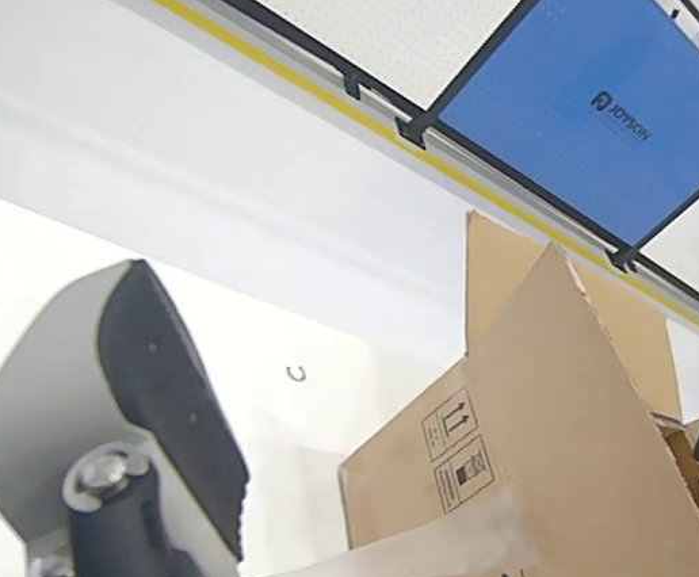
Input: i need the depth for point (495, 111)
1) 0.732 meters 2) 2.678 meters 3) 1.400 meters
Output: 2
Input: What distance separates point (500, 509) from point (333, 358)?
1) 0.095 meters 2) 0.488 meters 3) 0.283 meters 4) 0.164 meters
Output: 3
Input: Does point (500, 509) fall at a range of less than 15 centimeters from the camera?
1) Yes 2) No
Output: 2
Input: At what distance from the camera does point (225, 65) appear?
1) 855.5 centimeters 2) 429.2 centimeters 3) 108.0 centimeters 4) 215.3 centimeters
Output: 4
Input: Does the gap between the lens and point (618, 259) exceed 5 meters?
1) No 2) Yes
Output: 1
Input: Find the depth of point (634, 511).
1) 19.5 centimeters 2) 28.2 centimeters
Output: 2
